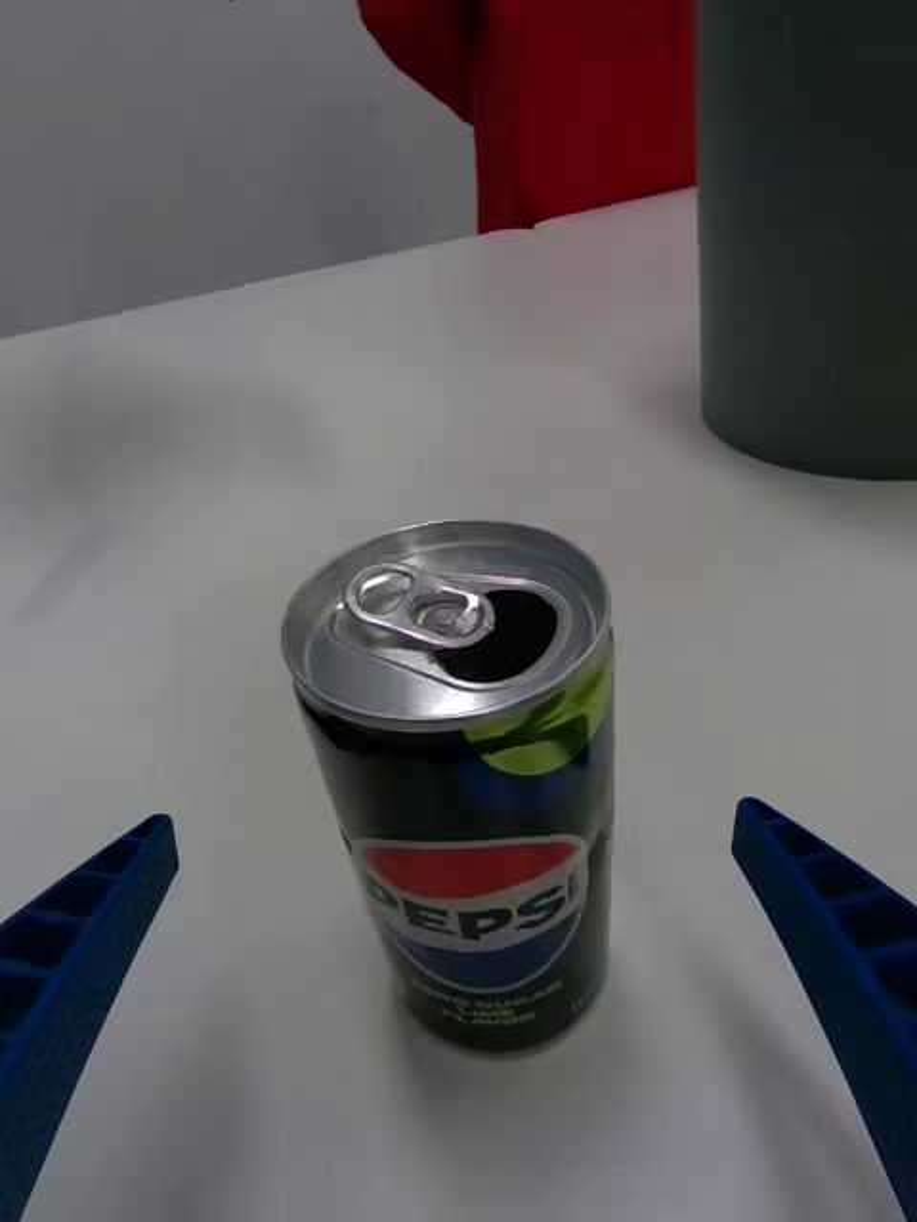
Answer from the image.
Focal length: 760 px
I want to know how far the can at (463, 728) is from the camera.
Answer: 10.0 centimetres
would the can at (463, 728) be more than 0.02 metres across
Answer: yes
